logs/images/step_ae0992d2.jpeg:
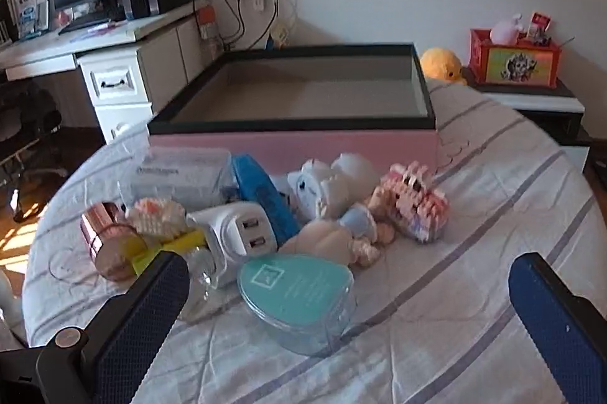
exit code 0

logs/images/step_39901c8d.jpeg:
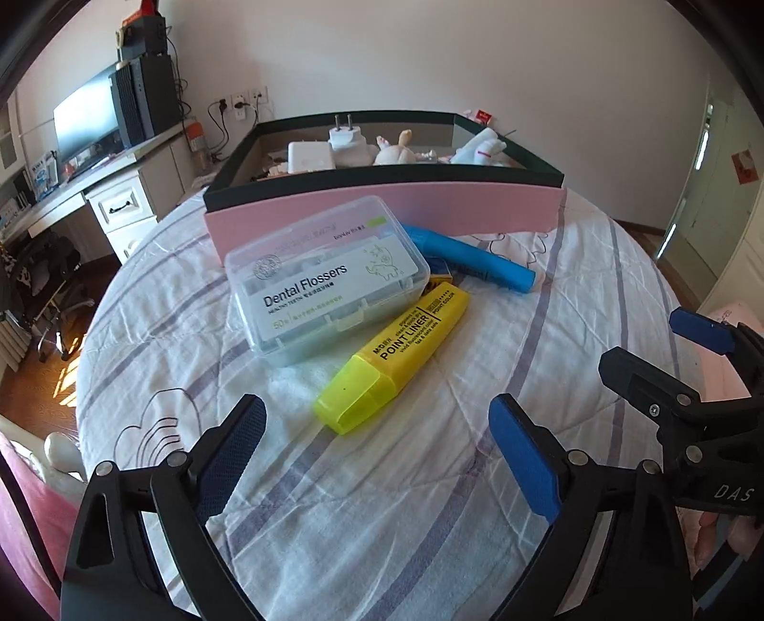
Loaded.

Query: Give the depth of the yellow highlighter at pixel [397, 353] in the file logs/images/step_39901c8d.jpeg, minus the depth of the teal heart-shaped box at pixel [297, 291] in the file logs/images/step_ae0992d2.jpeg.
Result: -0.075m
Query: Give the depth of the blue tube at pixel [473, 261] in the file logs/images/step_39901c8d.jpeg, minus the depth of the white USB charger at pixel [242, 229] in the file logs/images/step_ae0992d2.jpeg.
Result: -0.057m
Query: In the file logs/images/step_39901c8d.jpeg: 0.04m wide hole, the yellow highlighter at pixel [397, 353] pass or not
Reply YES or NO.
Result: YES
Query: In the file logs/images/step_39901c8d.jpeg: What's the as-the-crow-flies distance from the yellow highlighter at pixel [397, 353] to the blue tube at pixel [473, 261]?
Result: 0.084m
